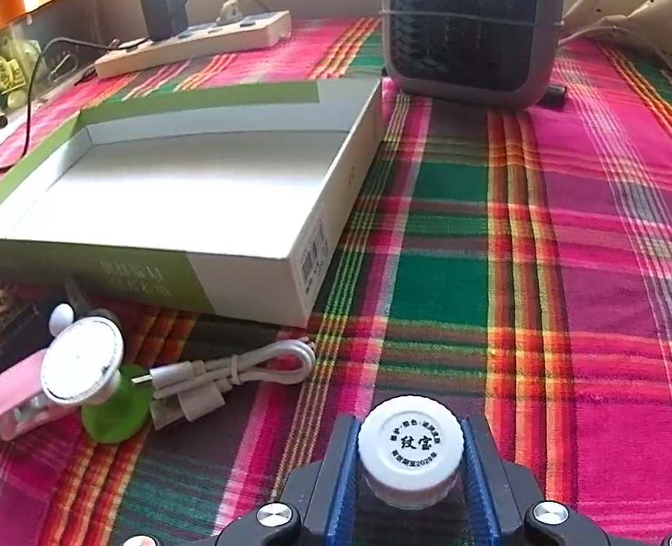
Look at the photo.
Looking through the camera, the round printed cap at pixel (410, 454) is about four inches away.
The distance between the camera and the grey square fan heater at pixel (472, 21) comes out to nine inches.
The spot at (145, 226) lies at roughly nine inches from the camera.
The depth of the spot at (408, 75) is eleven inches.
Comparing the spot at (547, 485) and the spot at (245, 521), the smaller distance from the camera belongs to the spot at (245, 521).
Along the optical axis, the spot at (48, 147) is offset behind the spot at (611, 274) by four inches.
The camera sees the spot at (103, 221) at a depth of nine inches.
